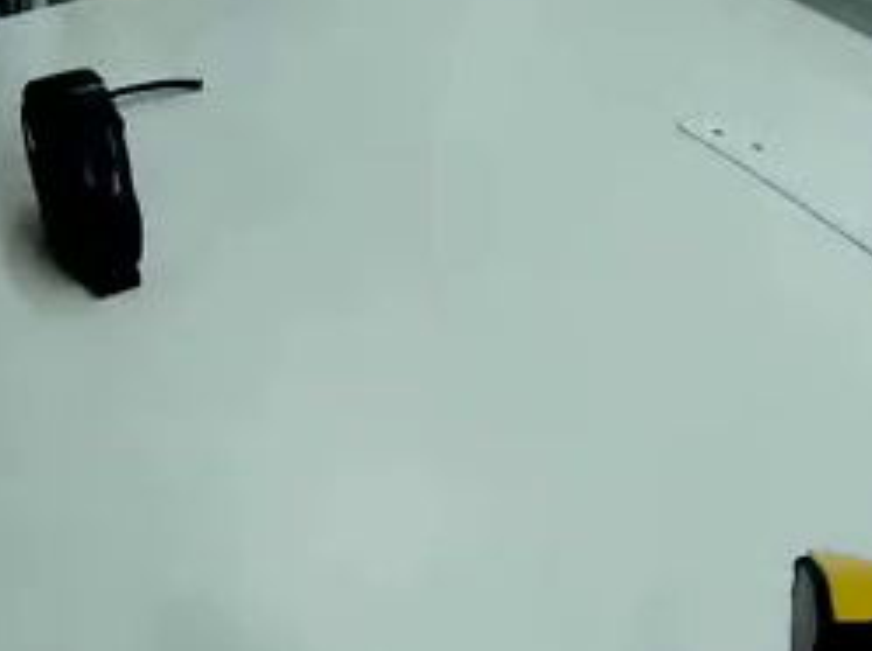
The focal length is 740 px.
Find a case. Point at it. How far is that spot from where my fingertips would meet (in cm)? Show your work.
Where the fingertips would meet: pixel (398, 559), depth ≈ 12.5 cm
Case: pixel (82, 180), depth ≈ 32.1 cm
Ahead = object depth − fingertip depth = 32.1 − 12.5 = 19.6 cm
Right of the fingertips ≈ -13.9 cm
Down from the fingertips ≈ -8.1 cm
Distance = √(ahead² + right² + down²) = √(19.6² + (-13.9)² + (-8.1)²) = 25.4 cm
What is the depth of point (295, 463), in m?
0.271
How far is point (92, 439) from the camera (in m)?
0.268
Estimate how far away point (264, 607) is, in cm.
22.1
